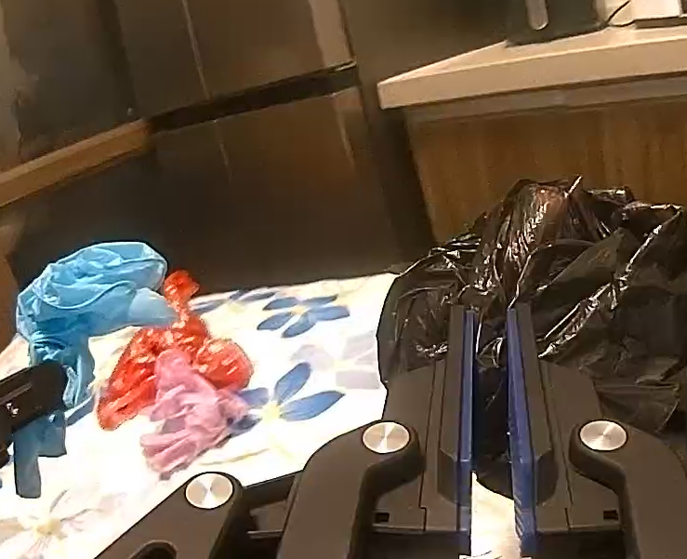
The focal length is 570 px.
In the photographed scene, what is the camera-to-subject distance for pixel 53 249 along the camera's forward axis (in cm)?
132.5

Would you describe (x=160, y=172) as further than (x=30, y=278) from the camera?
Yes

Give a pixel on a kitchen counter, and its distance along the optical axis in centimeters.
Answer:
(679, 44), 63.9 centimeters

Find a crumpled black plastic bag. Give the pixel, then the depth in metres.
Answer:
[558, 267], 0.132 metres

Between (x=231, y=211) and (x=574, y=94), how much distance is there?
79.9cm

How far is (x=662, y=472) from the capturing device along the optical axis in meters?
0.066

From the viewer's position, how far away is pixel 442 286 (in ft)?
0.472

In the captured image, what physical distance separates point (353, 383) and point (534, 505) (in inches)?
14.19

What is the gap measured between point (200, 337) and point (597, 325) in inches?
15.58

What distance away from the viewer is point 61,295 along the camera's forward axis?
0.234 m

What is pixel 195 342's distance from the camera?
0.467m

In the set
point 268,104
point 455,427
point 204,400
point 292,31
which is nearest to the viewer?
point 455,427

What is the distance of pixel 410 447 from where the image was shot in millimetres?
83

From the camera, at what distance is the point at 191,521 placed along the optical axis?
70 millimetres

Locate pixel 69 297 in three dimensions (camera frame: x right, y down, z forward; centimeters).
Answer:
(-12.2, 1.2, 23.3)

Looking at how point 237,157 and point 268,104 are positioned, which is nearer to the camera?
point 268,104

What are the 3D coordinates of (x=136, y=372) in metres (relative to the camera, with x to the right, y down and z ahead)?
(-0.179, 0.082, 0.467)

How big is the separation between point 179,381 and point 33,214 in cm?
109.4

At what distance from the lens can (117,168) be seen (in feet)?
4.698
